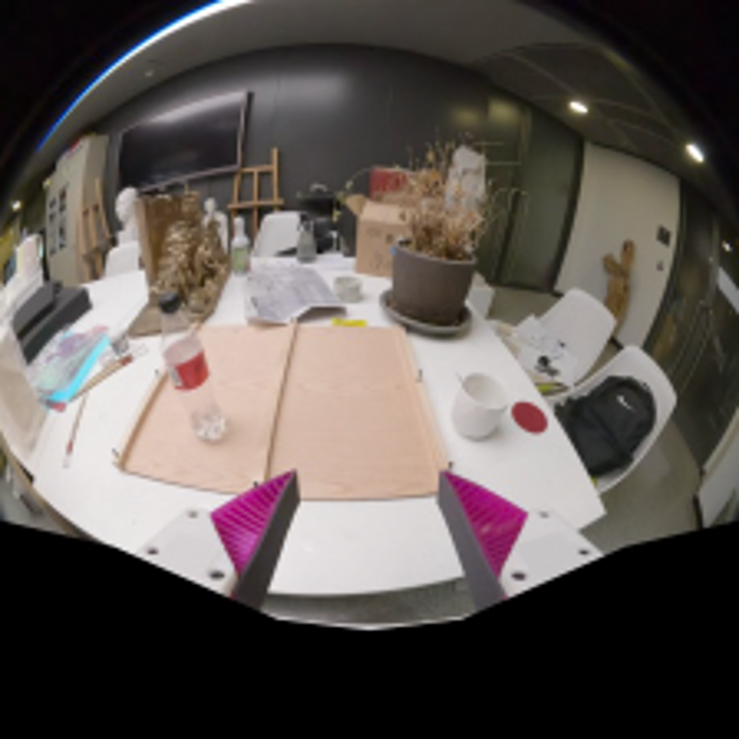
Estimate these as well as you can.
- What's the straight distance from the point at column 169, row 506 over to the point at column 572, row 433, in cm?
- approx 110.9 cm
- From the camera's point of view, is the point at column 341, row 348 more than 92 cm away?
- no
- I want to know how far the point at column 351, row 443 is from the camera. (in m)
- It's about 0.447 m away.
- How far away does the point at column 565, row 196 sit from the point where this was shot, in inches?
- Approximately 102.9 in.
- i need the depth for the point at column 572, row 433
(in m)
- About 0.799 m from the camera.
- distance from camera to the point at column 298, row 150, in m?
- Close to 1.896 m.
